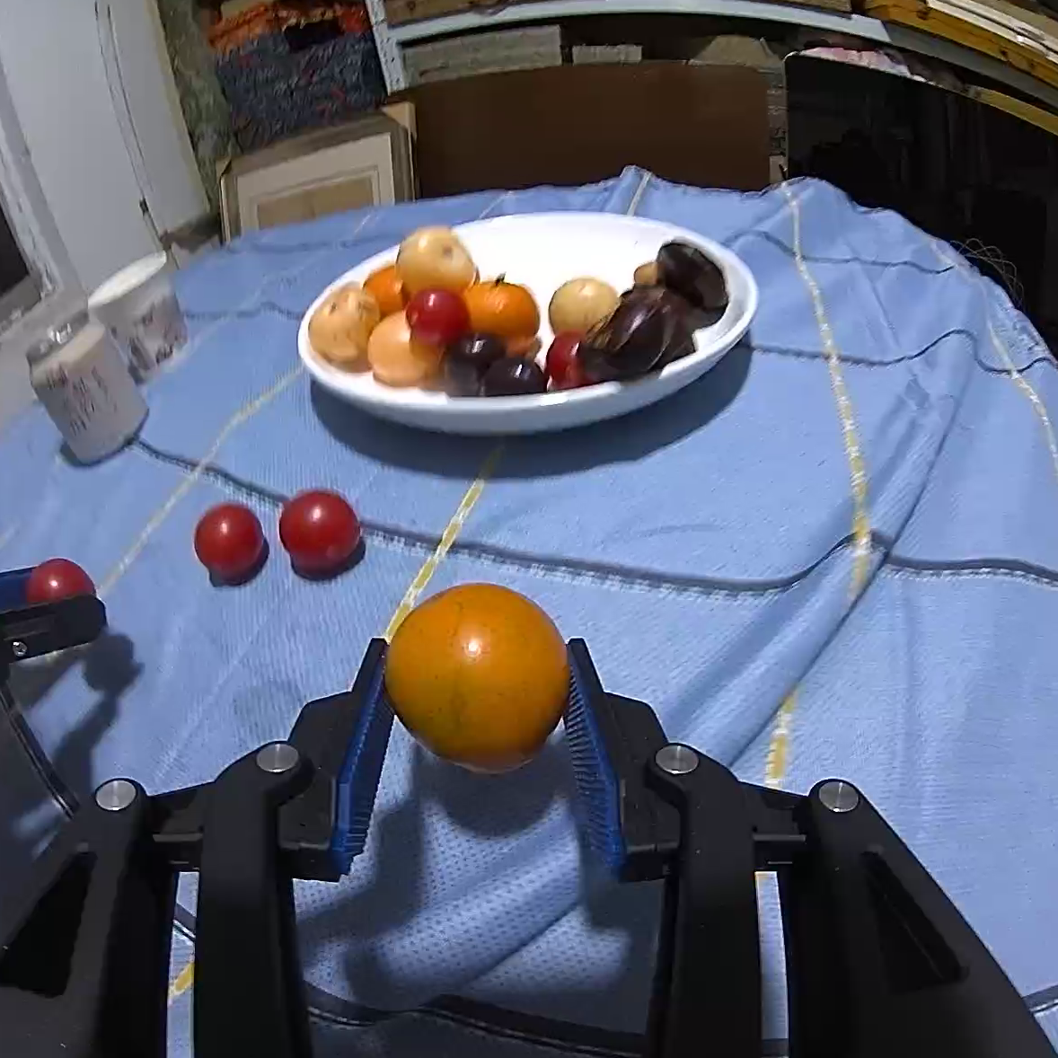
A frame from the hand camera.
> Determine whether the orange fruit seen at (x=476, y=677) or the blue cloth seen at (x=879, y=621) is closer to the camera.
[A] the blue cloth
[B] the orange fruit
B
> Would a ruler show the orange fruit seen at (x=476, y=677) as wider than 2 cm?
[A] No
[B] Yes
B
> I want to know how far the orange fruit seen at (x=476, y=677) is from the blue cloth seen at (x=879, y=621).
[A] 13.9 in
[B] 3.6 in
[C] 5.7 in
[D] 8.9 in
C
